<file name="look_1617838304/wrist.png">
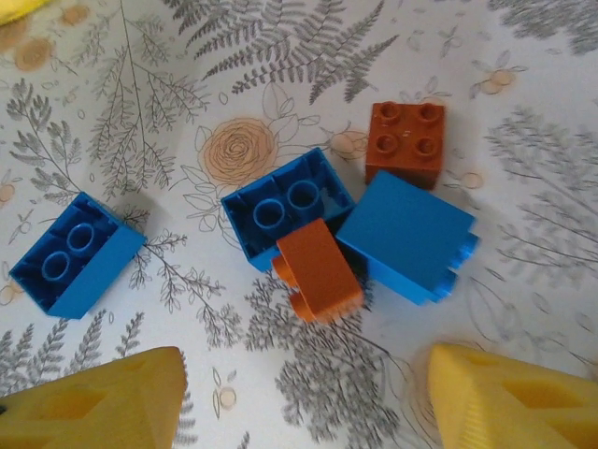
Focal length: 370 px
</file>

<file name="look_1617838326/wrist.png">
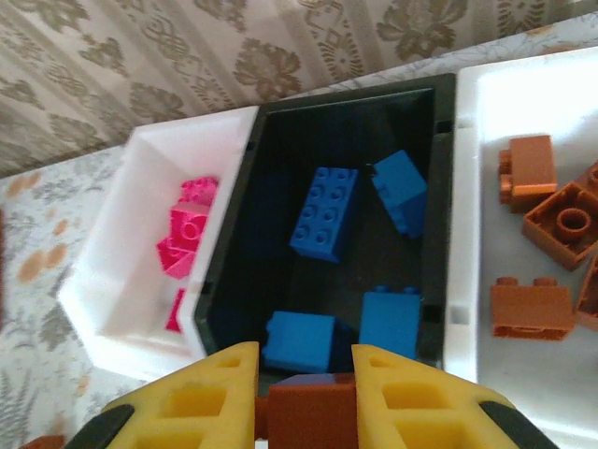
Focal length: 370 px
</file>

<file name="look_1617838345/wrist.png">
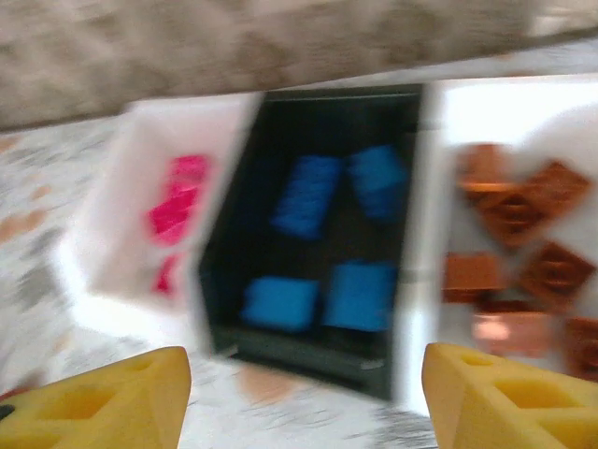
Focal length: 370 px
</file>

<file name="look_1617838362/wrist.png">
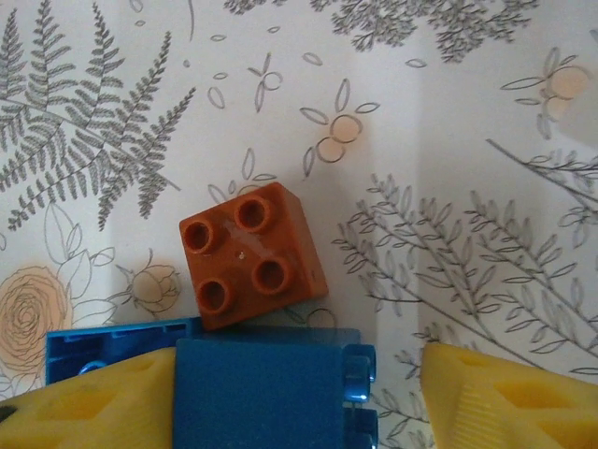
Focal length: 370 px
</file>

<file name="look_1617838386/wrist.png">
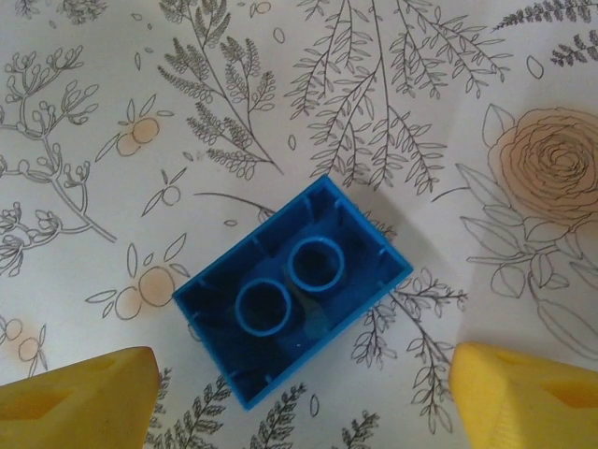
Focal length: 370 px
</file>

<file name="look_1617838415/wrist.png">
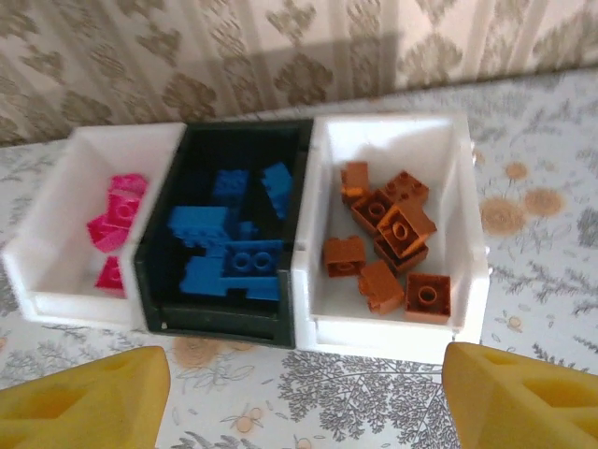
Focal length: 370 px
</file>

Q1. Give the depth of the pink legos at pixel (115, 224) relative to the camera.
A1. 34.1cm

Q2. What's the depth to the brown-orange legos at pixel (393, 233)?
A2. 29.1cm

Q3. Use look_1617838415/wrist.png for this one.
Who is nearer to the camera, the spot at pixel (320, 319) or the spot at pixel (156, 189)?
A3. the spot at pixel (320, 319)

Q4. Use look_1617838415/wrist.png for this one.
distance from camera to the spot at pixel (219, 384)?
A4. 28.7cm

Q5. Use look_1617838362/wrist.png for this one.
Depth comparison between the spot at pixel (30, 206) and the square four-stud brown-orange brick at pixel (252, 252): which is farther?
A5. the spot at pixel (30, 206)

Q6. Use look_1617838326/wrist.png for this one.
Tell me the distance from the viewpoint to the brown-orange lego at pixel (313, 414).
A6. 7.1cm

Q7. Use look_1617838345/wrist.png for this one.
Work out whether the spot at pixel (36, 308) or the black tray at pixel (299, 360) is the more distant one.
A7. the spot at pixel (36, 308)

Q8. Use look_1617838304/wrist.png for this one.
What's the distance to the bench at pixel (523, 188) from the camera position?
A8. 15.7cm

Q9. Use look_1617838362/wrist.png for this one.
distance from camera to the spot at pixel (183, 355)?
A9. 8.2cm

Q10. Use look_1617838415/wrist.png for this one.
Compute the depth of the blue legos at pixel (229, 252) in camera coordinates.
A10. 28.3cm

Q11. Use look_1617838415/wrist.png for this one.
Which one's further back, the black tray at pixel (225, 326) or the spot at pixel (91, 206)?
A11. the spot at pixel (91, 206)

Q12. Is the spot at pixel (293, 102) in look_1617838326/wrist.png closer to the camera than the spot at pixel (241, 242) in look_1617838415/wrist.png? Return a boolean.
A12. true

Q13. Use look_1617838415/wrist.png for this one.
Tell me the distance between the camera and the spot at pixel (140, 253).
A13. 26.8cm

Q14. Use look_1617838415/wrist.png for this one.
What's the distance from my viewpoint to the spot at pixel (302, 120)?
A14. 31.1cm

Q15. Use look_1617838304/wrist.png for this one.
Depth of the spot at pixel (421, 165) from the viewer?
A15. 14.8cm

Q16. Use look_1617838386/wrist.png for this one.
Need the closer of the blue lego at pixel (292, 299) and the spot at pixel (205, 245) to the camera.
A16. the blue lego at pixel (292, 299)

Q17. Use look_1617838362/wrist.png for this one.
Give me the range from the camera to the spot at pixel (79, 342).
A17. 10.6cm

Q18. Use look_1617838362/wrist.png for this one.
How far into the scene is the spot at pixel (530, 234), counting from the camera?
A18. 9.5cm

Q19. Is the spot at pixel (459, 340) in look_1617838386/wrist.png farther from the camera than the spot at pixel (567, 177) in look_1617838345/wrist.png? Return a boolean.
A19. false

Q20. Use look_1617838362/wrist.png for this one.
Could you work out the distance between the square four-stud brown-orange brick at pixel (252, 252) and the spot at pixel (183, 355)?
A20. 2.9cm

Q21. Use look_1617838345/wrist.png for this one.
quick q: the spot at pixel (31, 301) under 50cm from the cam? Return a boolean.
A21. true

